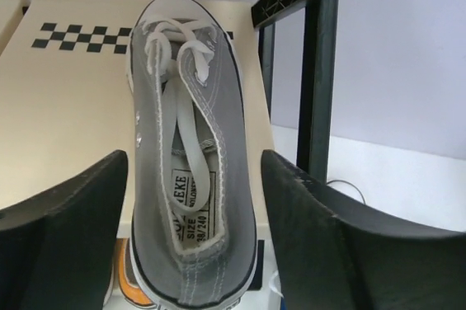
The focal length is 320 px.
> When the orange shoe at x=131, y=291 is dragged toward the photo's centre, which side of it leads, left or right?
right
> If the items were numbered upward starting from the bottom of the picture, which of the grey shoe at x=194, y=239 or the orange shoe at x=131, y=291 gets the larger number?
the grey shoe
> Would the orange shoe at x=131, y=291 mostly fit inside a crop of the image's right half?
no
